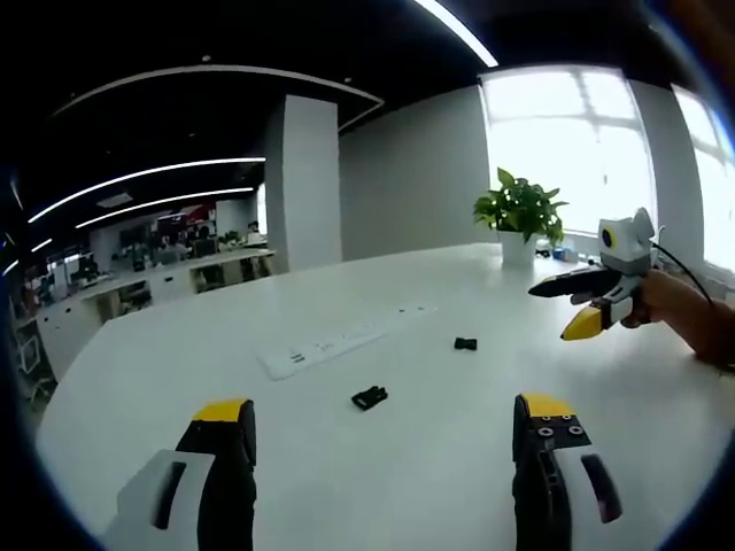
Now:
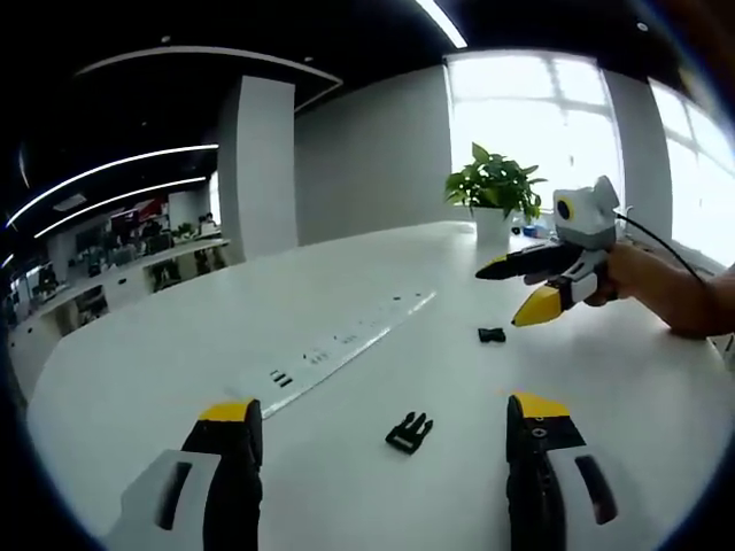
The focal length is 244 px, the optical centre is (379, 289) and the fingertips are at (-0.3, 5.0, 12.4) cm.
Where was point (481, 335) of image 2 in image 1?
[457, 344]
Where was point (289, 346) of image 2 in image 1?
[303, 346]
